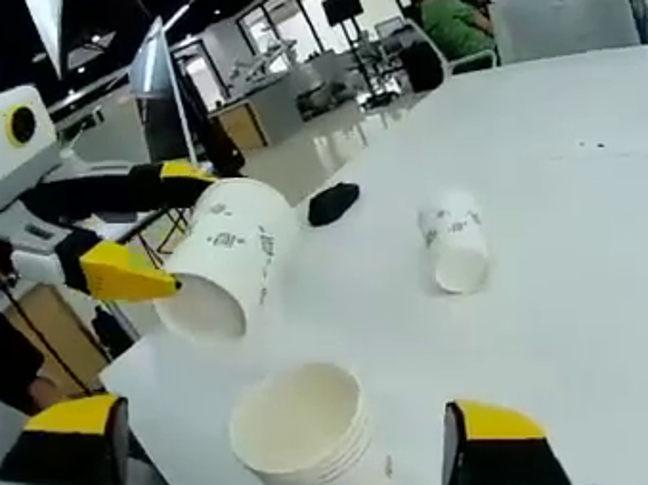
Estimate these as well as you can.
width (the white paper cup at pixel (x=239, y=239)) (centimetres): 5.2
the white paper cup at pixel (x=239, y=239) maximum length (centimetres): 9.9
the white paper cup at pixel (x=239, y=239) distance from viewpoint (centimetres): 21.4
